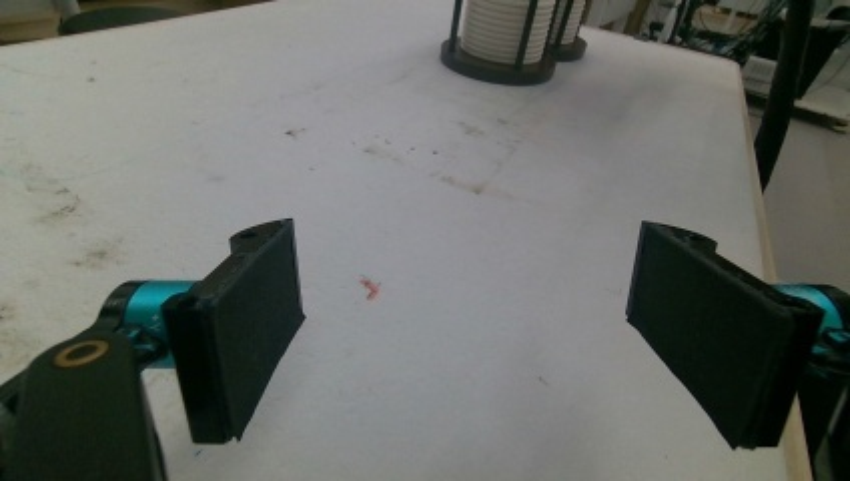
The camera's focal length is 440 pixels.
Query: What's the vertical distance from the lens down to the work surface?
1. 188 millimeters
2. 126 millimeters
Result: 2.
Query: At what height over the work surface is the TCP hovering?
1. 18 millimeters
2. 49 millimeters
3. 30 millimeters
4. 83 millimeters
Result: 2.
